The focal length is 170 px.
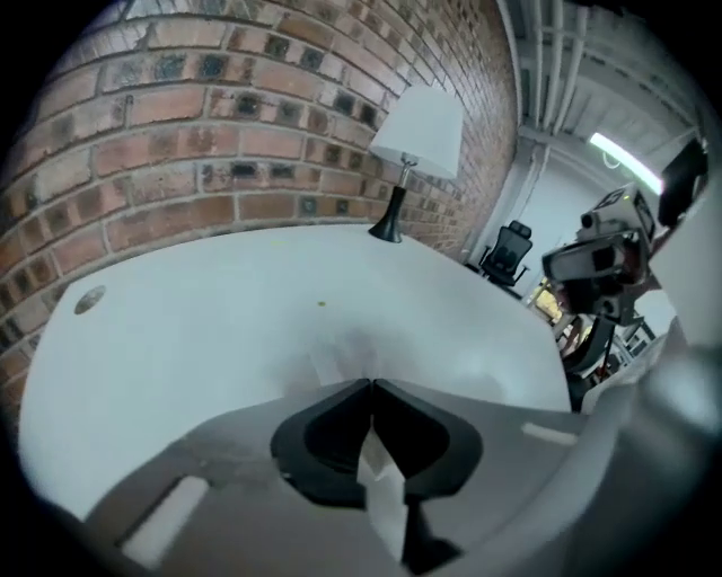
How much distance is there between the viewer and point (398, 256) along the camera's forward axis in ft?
1.19

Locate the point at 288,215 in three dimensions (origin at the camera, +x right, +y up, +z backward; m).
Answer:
(-0.172, 0.175, -0.338)

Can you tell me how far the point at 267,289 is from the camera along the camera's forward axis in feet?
0.59

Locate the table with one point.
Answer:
[191,327]

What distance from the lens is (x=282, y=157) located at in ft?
0.83

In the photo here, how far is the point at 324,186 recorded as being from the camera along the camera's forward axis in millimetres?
354

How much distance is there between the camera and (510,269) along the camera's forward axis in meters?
2.00

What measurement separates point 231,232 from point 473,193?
5.241 ft

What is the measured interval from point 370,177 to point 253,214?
0.33 m

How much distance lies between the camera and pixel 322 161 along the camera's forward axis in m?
0.31

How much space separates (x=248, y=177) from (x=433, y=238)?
40.44 inches

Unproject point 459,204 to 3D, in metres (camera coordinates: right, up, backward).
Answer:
(0.662, 0.644, -1.044)

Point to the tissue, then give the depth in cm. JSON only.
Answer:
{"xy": [335, 360], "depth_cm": 13.5}

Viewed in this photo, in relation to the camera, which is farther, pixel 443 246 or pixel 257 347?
pixel 443 246

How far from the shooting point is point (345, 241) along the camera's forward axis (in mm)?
351

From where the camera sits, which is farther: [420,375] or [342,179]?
[342,179]

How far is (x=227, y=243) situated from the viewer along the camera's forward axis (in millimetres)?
233

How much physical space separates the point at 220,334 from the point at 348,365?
0.375 feet

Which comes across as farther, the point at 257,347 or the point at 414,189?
the point at 414,189
